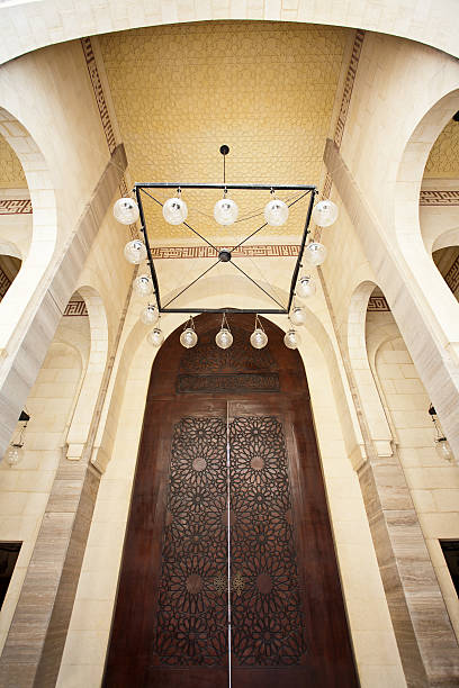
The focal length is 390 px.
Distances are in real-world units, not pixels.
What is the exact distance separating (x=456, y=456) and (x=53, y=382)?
3339mm

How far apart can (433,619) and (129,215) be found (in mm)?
2993

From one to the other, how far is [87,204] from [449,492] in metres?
3.59

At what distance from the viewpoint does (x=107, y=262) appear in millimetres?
3539

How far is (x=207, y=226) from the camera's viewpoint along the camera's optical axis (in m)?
4.50

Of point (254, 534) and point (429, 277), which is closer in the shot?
point (429, 277)

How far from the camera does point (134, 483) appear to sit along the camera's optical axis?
3314mm

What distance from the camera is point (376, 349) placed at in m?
3.78

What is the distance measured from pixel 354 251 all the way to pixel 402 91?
1202 millimetres

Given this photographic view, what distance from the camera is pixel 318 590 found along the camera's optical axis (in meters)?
2.85

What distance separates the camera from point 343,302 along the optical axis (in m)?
3.67

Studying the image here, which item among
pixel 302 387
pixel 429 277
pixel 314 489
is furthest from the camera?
pixel 302 387

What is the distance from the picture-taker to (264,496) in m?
3.29

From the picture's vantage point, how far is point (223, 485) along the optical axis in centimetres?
336

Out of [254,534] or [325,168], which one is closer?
[254,534]

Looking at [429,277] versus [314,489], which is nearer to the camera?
[429,277]

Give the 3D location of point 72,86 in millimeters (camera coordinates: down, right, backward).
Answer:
(-1884, -1145, -2812)

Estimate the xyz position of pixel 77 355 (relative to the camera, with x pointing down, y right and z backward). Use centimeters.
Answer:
(12, -153, -387)

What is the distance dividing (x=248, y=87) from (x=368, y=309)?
2384 millimetres

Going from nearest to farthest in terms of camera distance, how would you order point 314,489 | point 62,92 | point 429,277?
point 429,277, point 62,92, point 314,489

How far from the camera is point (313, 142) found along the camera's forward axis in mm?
3760

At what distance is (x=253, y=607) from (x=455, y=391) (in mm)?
2123

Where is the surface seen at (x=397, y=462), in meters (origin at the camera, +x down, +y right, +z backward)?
(0.91, 1.29, -2.96)
